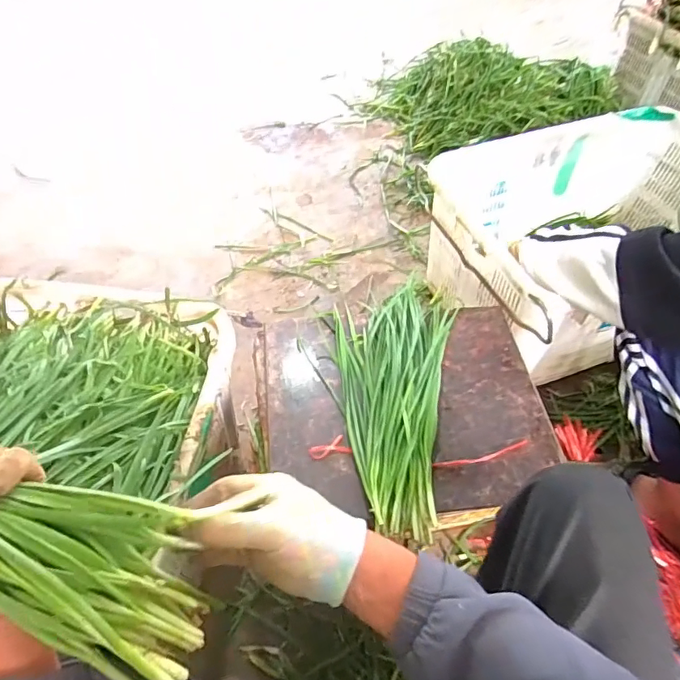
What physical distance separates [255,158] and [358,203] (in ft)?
1.418

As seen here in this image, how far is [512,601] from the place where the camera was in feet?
1.235

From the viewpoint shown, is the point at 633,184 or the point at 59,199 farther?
the point at 59,199

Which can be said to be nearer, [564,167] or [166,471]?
[166,471]

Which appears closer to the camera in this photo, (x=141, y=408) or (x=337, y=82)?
(x=141, y=408)

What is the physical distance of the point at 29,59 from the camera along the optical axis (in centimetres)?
223.7

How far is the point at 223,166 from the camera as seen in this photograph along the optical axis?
5.522 ft

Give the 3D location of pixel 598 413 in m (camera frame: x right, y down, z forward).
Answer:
(0.554, 0.157, 1.069)

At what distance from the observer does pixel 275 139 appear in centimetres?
176.8

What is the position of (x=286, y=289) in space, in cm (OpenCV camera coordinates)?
(-14.1, -13.5, 132.8)

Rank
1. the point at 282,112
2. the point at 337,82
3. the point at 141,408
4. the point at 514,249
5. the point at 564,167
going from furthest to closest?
the point at 337,82, the point at 282,112, the point at 564,167, the point at 514,249, the point at 141,408

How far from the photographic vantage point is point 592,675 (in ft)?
1.134

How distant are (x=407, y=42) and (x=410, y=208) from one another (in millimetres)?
1087

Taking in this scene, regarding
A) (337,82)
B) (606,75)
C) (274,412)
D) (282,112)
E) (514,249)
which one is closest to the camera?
(274,412)

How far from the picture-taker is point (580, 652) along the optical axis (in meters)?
0.363

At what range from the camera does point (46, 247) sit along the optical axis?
1.436 metres

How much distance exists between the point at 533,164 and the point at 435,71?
0.743 meters

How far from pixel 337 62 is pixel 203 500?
2.266m

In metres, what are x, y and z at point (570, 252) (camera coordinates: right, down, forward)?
(0.366, -0.138, 0.792)

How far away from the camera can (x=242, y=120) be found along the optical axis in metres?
1.850

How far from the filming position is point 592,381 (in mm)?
1145

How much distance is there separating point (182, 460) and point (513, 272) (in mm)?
619

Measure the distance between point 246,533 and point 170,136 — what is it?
176.0 cm
